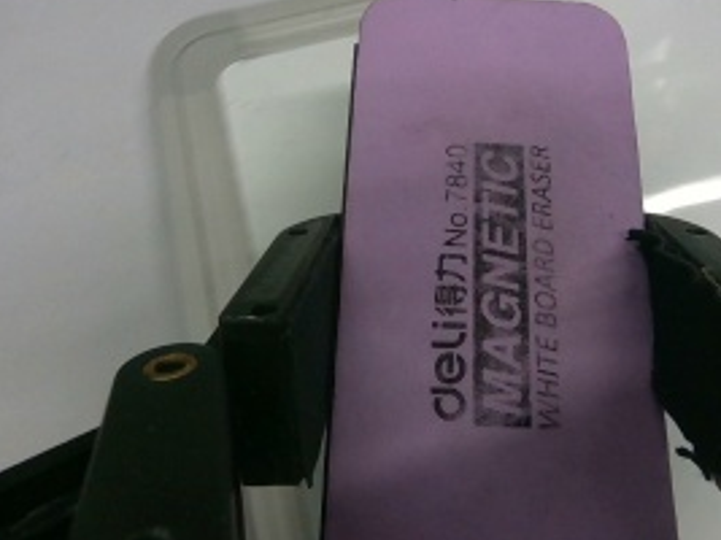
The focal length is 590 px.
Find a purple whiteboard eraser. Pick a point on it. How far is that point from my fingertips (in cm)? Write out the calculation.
Where the fingertips would meet: at (484, 279), depth ~ 11.4 cm
Purple whiteboard eraser: at (500, 457), depth ~ 7.7 cm
Ahead = object depth - fingertip depth = 7.7 - 11.4 = -3.7 cm
Right of the fingertips ~ -0.1 cm
Down from the fingertips ~ 2.1 cm
Distance = sqrt(ahead**2 + right**2 + down**2) = sqrt((-3.7)**2 + (-0.1)**2 + 2.1**2) = 4.3 cm
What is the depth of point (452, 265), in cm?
8.5
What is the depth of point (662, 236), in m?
0.086
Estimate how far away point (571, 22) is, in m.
0.101
